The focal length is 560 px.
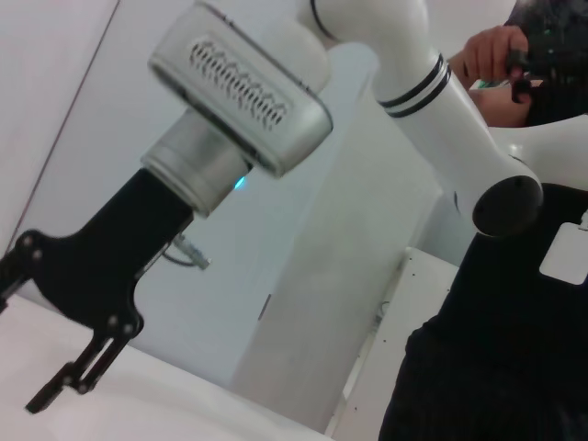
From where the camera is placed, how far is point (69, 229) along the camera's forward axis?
32.42 inches

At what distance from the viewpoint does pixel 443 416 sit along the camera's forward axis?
942mm

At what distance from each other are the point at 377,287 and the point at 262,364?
486 millimetres

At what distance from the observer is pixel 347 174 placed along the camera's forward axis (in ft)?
5.955

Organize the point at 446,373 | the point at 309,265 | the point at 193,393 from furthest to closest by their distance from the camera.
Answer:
the point at 309,265 → the point at 446,373 → the point at 193,393

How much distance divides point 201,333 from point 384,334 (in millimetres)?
1187

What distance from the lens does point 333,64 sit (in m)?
0.850

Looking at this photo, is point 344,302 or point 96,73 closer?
point 96,73

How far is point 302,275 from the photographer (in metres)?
1.767

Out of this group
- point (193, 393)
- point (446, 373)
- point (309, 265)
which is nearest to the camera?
point (193, 393)

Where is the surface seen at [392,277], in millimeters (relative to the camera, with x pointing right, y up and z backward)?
(369, -192, -1971)

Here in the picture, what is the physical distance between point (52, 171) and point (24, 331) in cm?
24.4

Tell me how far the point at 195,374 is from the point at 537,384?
20.30 inches

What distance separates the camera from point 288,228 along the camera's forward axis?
0.842 meters

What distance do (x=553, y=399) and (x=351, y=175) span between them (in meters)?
1.089

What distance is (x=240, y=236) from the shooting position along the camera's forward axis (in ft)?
2.738

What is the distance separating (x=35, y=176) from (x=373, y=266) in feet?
4.279

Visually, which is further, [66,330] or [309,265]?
[309,265]

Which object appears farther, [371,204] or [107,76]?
[371,204]

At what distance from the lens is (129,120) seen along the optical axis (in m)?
0.829

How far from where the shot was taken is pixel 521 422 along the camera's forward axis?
0.863 metres

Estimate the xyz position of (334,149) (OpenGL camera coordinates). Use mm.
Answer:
(71, 113, -851)

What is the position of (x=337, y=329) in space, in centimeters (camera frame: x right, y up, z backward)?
(16.6, -35.5, -187.0)
